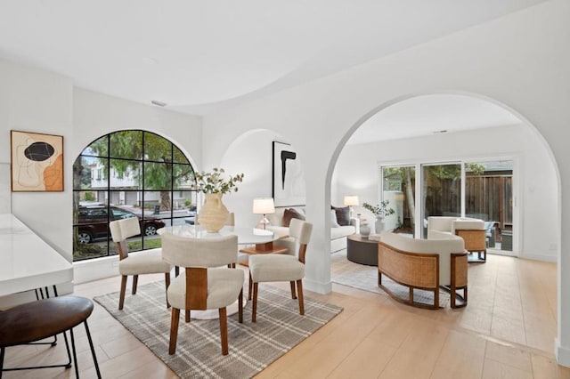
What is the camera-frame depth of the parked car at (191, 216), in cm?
507.0
